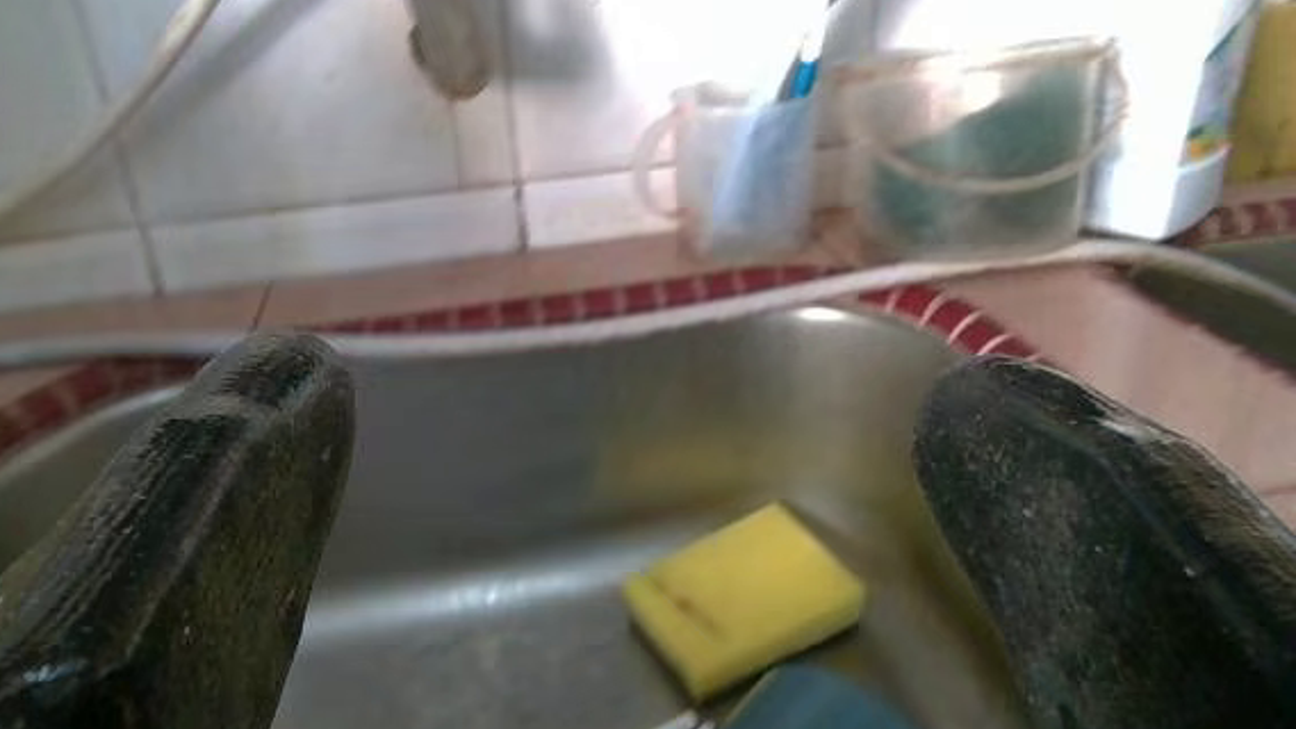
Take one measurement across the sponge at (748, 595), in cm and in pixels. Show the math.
True span ≈ 9.6 cm
Opposite edges: (654, 643), (831, 555)
Apparent span = sqrt((831 - 654)^2 + (643 - 555)^2) = 198 px
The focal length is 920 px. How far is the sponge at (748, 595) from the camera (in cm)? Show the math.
Distance = focal length * true span / apparent span = 920 * 9.6 / 198 = 44.6 cm
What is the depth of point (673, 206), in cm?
48.8
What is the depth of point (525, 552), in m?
0.459
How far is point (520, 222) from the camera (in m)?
0.486
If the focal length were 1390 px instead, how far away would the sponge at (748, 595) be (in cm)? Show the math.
Distance = focal length * true span / apparent span = 1390 * 9.6 / 198 = 67.4 cm
